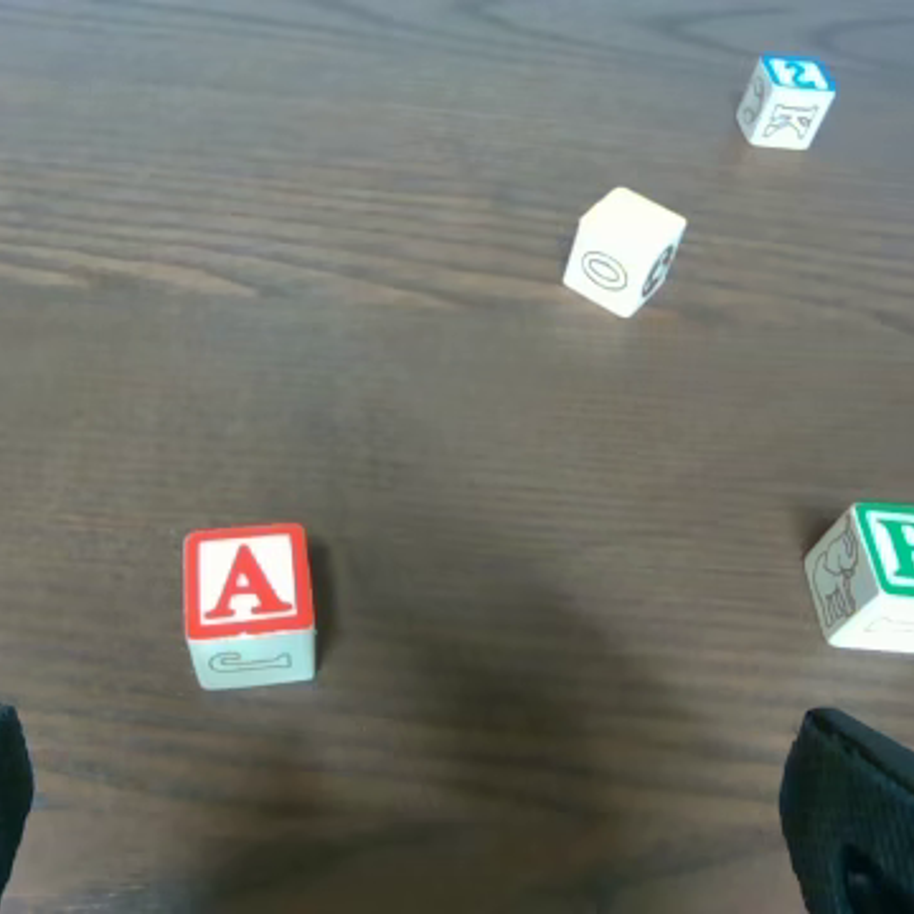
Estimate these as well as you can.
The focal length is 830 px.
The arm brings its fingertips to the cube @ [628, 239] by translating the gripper 8 centimeters right, 1 centimeter up and 22 centimeters forward.
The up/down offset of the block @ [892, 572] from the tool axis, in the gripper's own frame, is 5 centimeters down.
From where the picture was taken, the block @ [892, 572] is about 21 centimeters away.
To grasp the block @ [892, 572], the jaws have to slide right.
